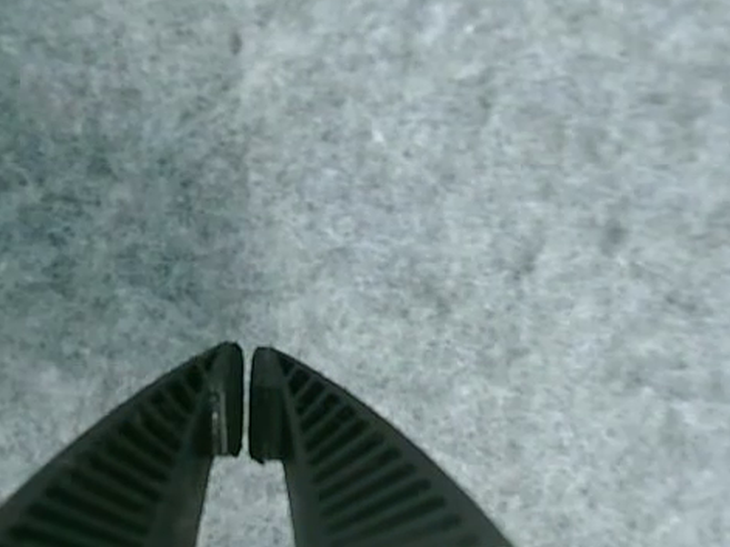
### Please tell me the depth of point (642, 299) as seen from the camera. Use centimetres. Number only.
14.2

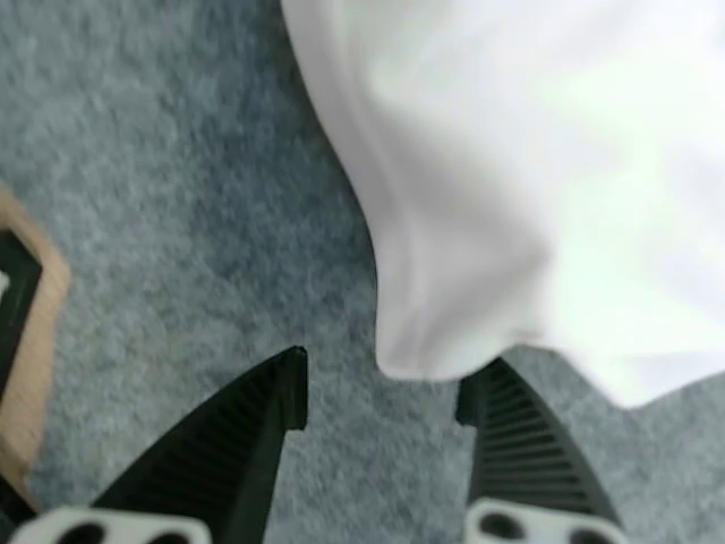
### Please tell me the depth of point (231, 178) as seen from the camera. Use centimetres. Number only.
13.3

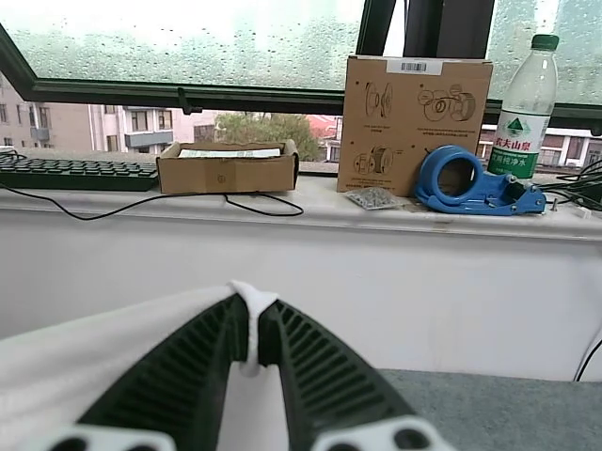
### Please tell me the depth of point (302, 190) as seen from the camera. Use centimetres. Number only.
68.1

